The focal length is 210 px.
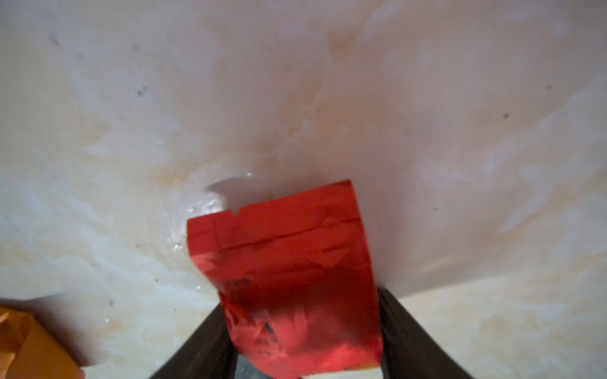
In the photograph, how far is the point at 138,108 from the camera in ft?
0.205

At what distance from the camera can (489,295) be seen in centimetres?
9.7

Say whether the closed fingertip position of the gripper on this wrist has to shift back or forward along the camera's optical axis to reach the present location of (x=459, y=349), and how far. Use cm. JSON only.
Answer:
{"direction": "forward", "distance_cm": 1.9}

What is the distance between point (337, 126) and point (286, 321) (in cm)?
6.1

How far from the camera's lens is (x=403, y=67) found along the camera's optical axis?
0.189 ft

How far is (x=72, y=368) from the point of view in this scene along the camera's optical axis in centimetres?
11.6

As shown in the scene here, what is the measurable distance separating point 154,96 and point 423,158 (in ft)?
0.274

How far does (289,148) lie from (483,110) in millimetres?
58

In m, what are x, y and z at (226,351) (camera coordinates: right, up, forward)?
(-0.029, -0.058, 0.081)

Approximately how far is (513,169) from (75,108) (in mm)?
138

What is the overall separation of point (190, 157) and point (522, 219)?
120 millimetres

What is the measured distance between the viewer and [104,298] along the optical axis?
9.9 centimetres

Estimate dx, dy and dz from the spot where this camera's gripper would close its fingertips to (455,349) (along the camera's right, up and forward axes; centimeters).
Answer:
(8.1, -3.1, 2.0)

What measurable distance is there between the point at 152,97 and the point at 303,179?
5.0cm

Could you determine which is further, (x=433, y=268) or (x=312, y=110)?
(x=433, y=268)

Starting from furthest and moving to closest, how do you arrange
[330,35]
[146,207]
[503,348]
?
[503,348]
[146,207]
[330,35]

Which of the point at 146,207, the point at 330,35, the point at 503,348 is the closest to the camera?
the point at 330,35

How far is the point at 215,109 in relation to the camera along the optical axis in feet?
0.205

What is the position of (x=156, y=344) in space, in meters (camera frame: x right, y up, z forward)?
(-0.080, -0.079, 0.114)

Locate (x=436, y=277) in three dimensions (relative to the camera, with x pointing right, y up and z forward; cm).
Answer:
(5.7, -3.6, 9.2)

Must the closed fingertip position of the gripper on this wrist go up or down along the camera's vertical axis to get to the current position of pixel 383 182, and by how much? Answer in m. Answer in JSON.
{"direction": "up", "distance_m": 0.052}

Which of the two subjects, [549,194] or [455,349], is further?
[455,349]

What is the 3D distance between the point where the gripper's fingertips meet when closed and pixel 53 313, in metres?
0.123

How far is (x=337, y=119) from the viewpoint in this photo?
64 mm

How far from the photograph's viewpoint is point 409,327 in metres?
0.073

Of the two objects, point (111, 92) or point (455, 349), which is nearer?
point (111, 92)

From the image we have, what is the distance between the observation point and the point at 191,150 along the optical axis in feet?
0.223
